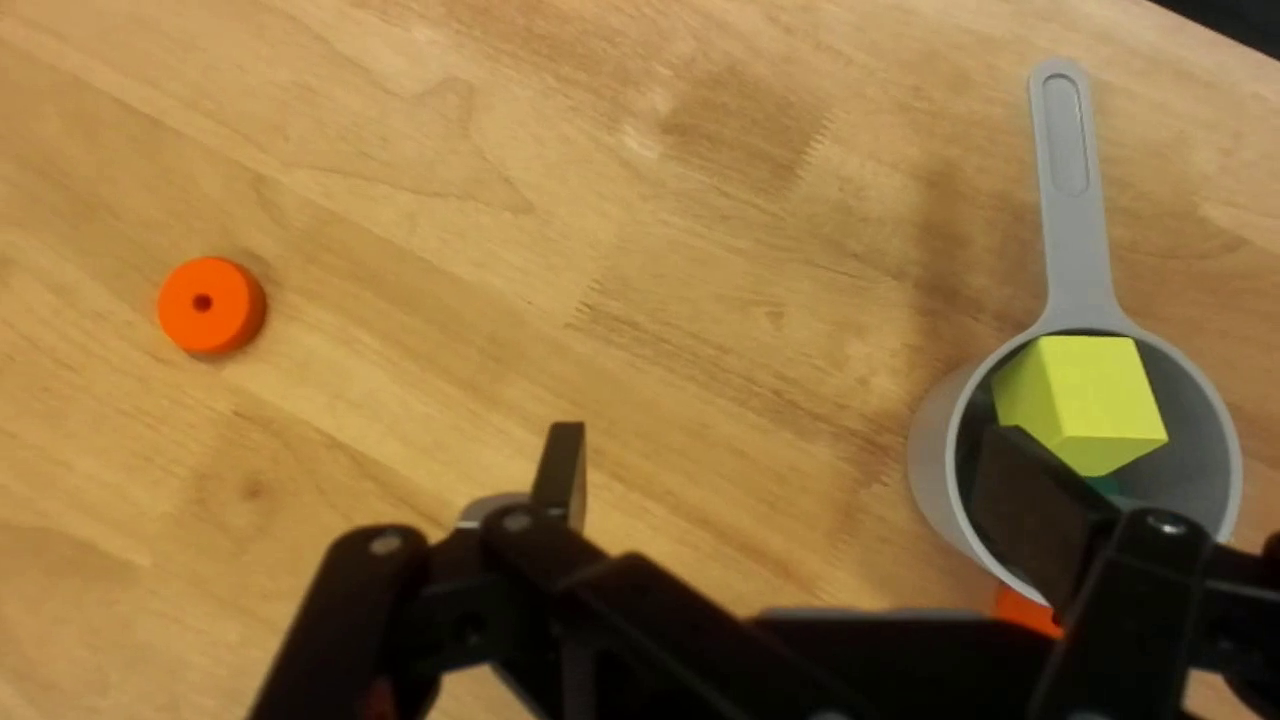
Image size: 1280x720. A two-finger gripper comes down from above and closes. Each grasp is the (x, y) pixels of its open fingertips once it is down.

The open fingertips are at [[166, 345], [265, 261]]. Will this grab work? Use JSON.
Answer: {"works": true}

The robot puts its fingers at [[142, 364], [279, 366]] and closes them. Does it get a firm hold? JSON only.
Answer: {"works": false, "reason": "slips"}

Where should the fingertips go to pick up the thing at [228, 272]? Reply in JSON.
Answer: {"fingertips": [[192, 378], [243, 234]]}

